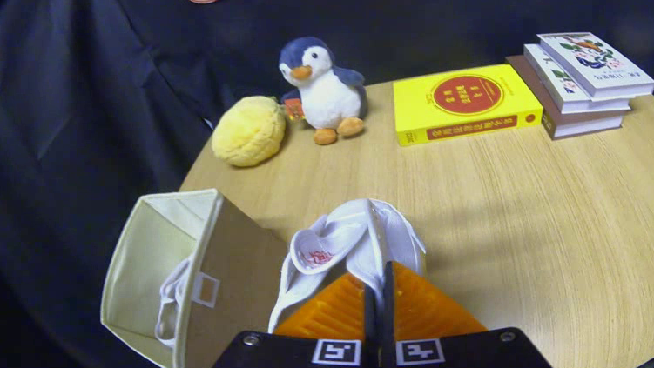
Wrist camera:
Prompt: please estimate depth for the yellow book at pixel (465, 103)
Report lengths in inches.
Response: 17.3 inches

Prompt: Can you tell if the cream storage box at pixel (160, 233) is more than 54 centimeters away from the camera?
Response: no

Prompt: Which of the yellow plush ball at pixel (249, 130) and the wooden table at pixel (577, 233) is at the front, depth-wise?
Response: the wooden table

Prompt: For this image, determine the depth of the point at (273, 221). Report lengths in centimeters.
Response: 48.7 centimeters

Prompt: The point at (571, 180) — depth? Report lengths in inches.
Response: 11.8 inches

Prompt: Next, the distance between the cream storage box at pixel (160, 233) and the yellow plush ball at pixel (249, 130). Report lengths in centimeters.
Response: 28.3 centimeters

